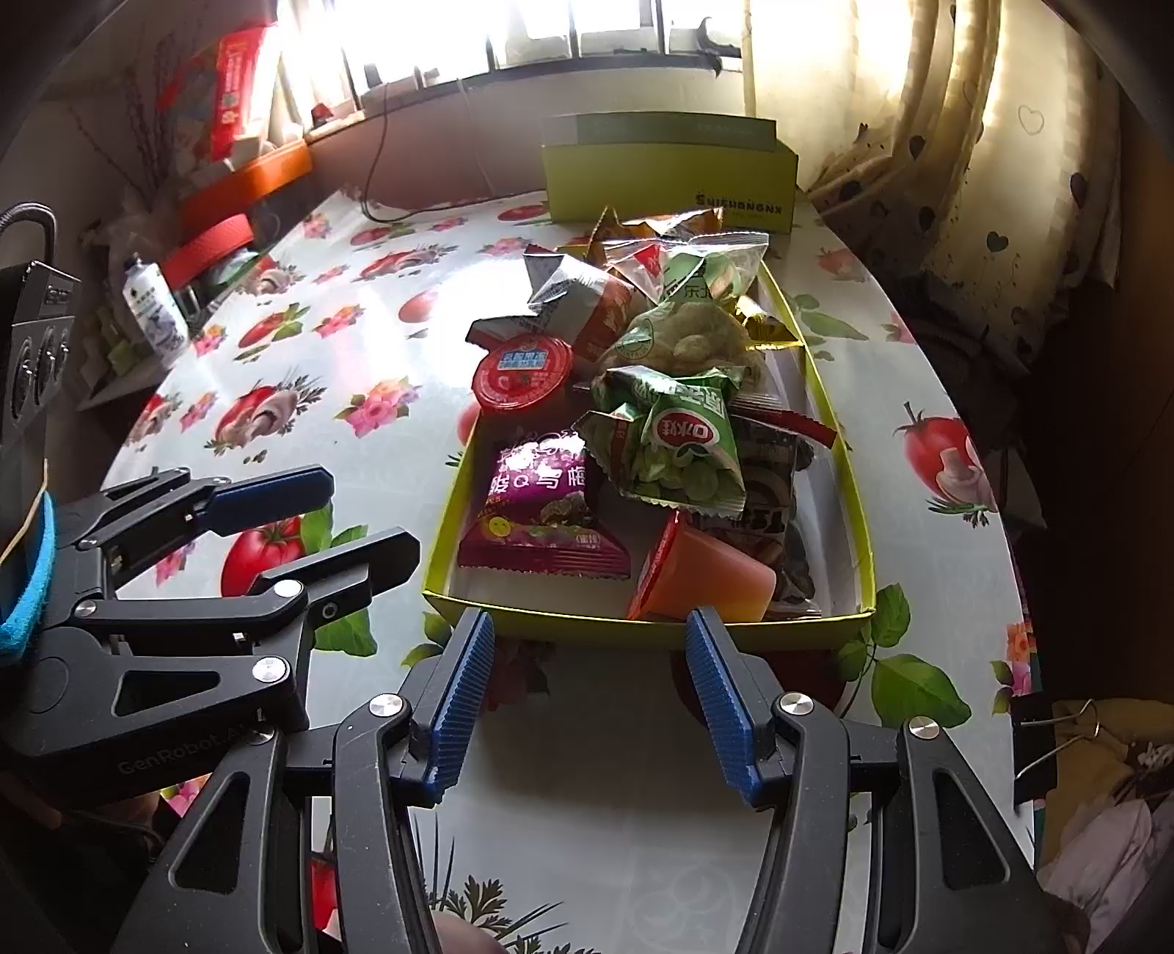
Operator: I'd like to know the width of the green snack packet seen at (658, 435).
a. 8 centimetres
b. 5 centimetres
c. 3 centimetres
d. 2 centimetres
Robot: b.
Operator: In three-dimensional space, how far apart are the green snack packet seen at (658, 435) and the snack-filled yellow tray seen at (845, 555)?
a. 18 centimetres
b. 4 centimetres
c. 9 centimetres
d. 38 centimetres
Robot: c.
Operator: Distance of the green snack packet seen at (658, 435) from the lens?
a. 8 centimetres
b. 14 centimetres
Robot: b.
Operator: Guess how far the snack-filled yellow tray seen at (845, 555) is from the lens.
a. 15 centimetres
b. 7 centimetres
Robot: a.
